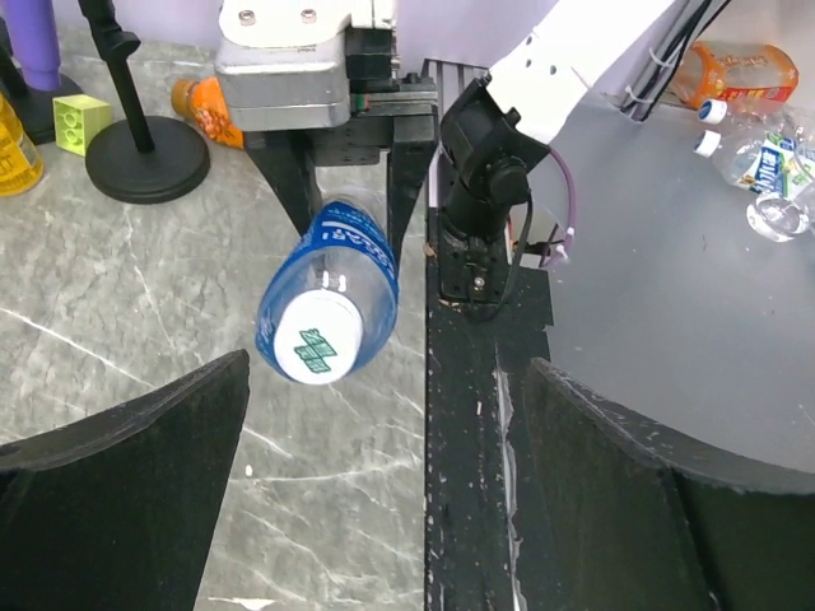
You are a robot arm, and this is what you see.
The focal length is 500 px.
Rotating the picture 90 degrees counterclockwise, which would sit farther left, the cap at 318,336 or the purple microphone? The purple microphone
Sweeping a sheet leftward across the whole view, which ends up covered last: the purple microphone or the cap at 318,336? The purple microphone
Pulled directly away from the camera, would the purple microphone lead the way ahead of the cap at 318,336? Yes
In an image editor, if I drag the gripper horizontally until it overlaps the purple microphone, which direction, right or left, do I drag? Left
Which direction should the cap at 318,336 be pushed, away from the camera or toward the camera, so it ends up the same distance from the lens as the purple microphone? Away from the camera
